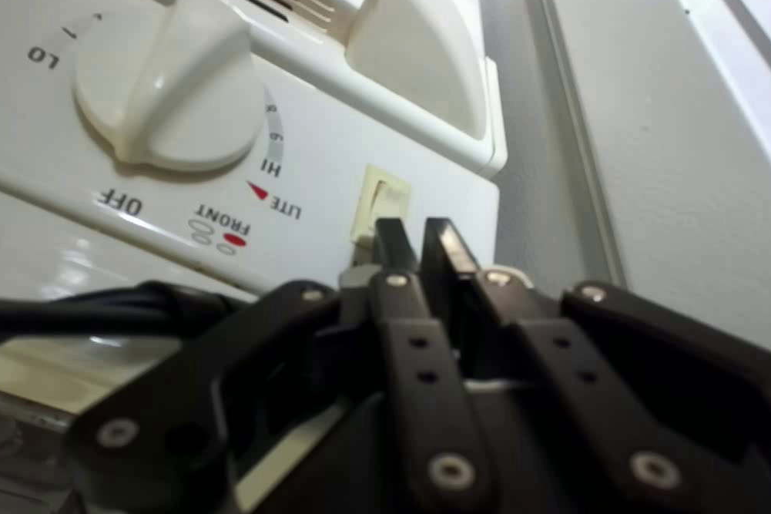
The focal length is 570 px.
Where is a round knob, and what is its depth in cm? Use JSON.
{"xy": [169, 87], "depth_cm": 14.7}
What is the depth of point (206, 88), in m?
0.159
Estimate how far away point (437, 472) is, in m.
0.068
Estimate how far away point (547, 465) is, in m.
0.079
